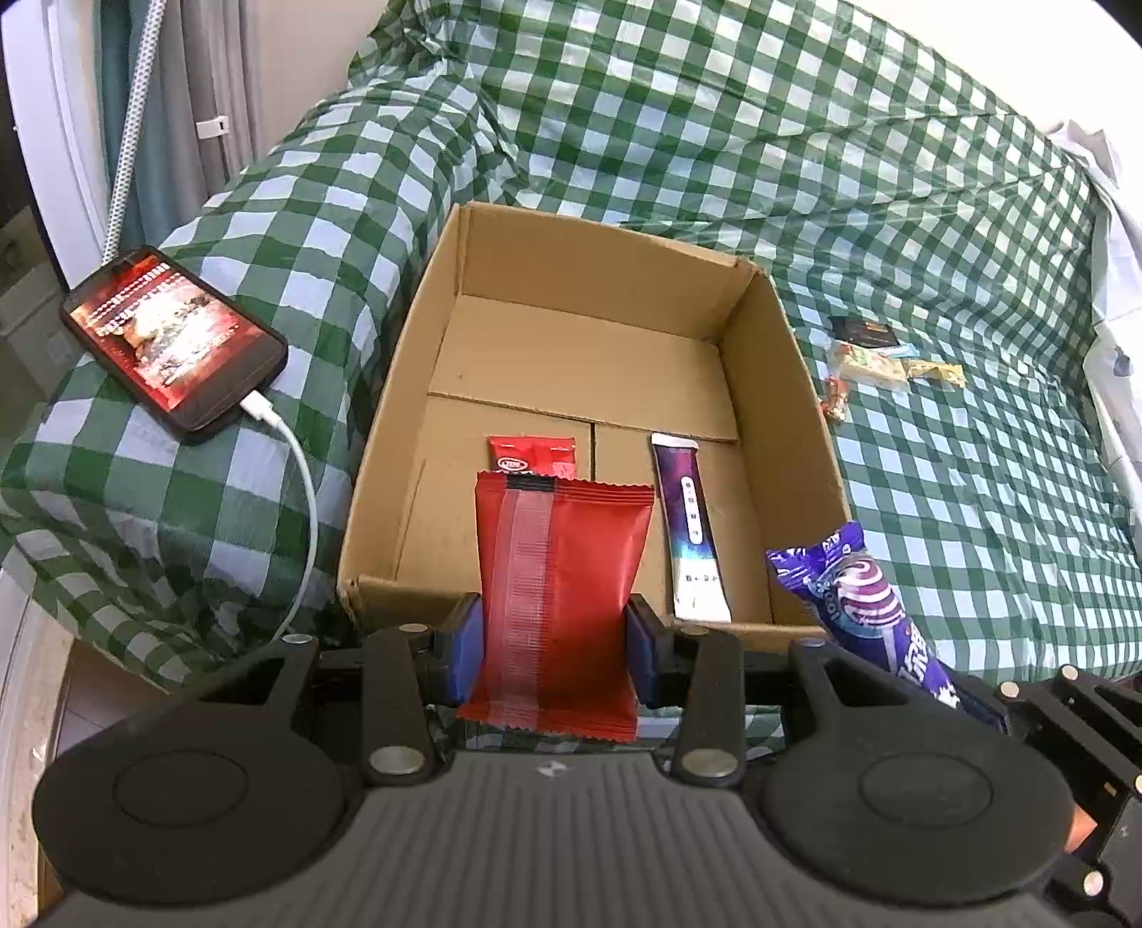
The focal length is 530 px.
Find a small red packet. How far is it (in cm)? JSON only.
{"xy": [532, 455], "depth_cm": 38.3}
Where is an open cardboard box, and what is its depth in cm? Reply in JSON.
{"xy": [800, 400], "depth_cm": 35.6}
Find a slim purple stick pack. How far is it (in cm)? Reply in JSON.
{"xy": [689, 529], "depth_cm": 36.4}
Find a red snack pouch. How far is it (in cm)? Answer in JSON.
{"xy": [561, 593], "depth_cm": 14.4}
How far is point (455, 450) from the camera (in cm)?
38.0
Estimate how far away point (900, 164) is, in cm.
55.1
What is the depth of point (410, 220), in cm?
38.5
